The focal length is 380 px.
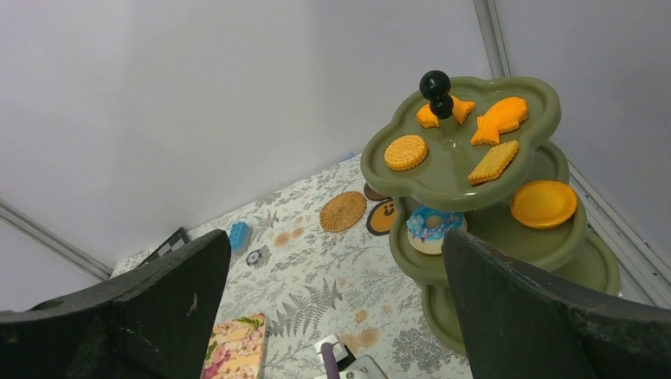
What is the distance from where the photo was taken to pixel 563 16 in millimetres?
478

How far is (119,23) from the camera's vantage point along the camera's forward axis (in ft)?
2.267

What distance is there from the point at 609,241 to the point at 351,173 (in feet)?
1.651

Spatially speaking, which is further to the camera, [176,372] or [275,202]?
[275,202]

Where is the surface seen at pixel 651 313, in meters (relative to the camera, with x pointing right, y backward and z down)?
(0.055, -0.064, 0.022)

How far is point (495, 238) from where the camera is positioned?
41.1 cm

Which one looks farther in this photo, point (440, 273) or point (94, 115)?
point (94, 115)

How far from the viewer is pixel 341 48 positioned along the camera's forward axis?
29.40 inches

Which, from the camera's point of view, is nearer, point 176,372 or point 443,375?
point 176,372

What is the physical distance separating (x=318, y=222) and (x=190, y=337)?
2.256 feet

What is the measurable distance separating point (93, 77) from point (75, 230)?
0.482 meters

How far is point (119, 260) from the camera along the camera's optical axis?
110.5 centimetres

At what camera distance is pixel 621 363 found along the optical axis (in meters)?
0.056

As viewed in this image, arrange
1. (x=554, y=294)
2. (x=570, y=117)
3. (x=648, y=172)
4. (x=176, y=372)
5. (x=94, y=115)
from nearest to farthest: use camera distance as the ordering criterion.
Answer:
(x=554, y=294), (x=176, y=372), (x=648, y=172), (x=570, y=117), (x=94, y=115)

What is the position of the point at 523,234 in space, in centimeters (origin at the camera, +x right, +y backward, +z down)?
(20.2, -39.9, 4.8)

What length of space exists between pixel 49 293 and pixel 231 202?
524 millimetres

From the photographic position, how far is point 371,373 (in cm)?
26.0

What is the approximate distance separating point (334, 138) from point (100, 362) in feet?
2.712

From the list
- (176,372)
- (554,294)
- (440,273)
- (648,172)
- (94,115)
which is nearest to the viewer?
(554,294)

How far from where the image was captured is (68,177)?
90.1 cm

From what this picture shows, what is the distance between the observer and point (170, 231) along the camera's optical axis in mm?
1042

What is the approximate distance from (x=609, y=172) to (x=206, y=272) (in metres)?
0.601

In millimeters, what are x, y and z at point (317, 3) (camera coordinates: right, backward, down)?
(-34, -692, -344)
